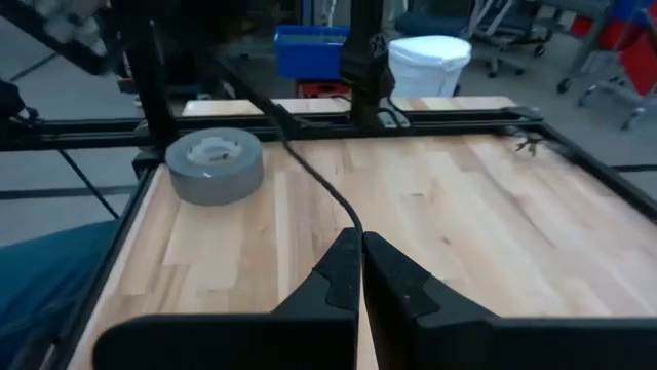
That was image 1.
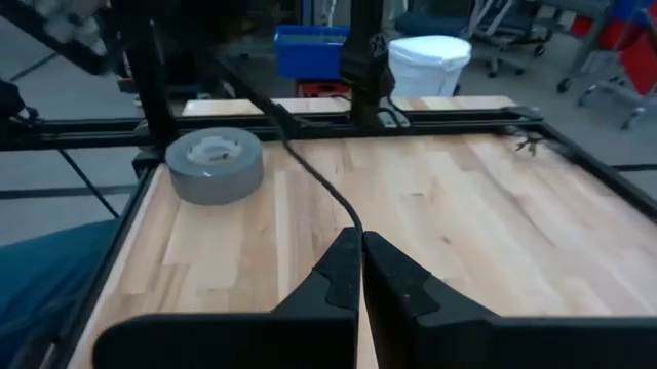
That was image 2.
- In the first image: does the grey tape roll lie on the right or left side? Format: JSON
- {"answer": "left"}
